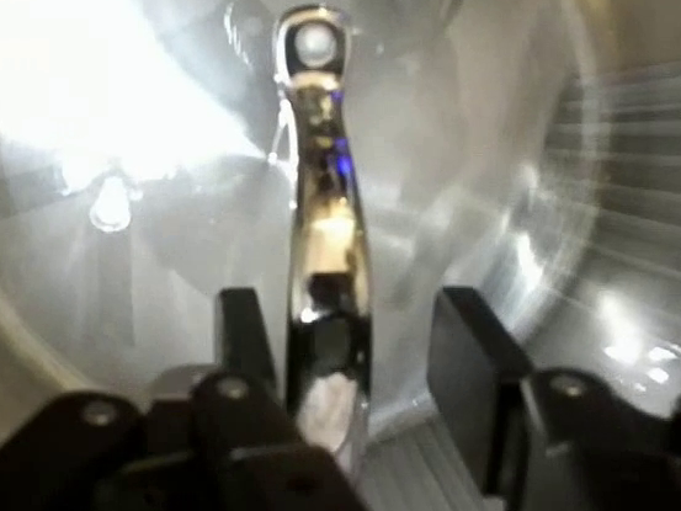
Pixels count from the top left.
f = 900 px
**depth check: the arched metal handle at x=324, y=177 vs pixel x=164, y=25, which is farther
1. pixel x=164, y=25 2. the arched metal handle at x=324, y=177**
1.

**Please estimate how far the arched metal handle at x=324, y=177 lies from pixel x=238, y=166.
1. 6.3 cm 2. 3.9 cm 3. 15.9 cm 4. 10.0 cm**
3.

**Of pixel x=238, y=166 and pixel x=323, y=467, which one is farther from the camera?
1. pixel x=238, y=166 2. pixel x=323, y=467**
1.

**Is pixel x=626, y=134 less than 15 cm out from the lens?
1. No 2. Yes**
1.

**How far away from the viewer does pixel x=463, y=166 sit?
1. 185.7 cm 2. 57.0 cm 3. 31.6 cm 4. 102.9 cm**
3.

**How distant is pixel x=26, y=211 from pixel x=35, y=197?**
0.6 cm

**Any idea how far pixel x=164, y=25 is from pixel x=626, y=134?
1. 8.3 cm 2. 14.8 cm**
2.

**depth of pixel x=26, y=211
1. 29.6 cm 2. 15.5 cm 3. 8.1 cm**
1.

